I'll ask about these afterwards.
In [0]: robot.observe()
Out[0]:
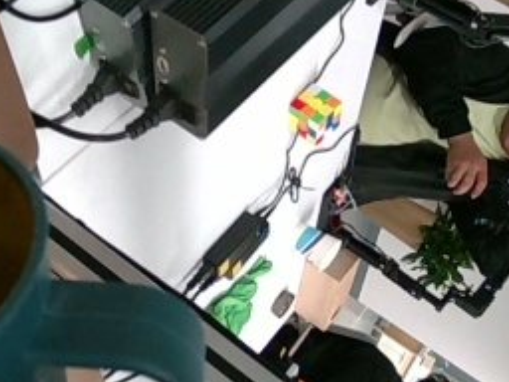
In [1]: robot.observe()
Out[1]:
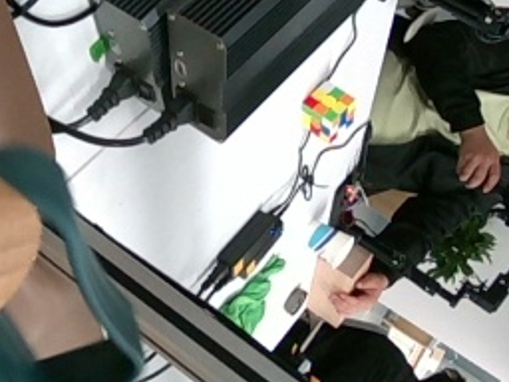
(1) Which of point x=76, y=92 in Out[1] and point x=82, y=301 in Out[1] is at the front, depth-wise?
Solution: point x=76, y=92 in Out[1]
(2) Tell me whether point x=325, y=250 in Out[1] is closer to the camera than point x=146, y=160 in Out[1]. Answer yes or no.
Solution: no
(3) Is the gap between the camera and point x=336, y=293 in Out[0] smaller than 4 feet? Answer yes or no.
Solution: no
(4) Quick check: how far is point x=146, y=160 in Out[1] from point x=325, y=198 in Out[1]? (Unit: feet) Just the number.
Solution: 2.4
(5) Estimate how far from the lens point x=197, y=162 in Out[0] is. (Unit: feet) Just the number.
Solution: 3.2
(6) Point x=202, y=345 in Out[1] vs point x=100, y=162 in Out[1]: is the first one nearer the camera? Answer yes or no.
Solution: yes
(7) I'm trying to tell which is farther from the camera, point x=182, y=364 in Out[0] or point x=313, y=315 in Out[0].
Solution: point x=313, y=315 in Out[0]
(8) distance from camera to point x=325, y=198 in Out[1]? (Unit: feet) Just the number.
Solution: 4.9
